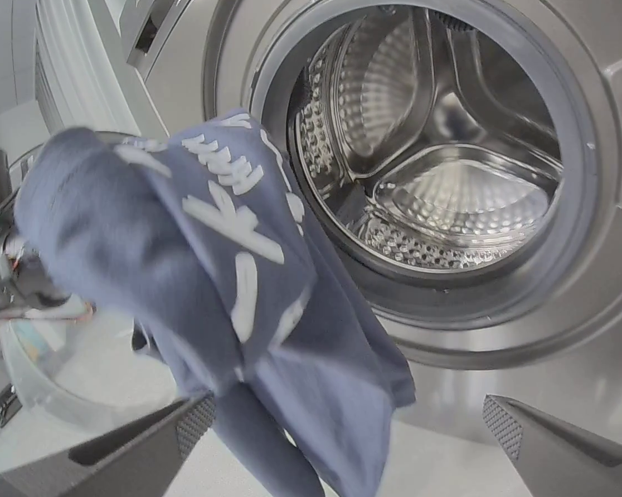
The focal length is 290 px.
The range from the camera to the surface at (x=525, y=101) is 332 millimeters.
The range from the camera to the surface at (x=550, y=249) is 175 millimeters.
The range from the camera to the surface at (x=146, y=65) is 338 millimeters.
The range from the camera to the surface at (x=441, y=122) is 425 millimeters.
The range from the camera to the surface at (x=403, y=219) is 586 millimeters.
The range from the camera to the surface at (x=445, y=274) is 332 millimeters.
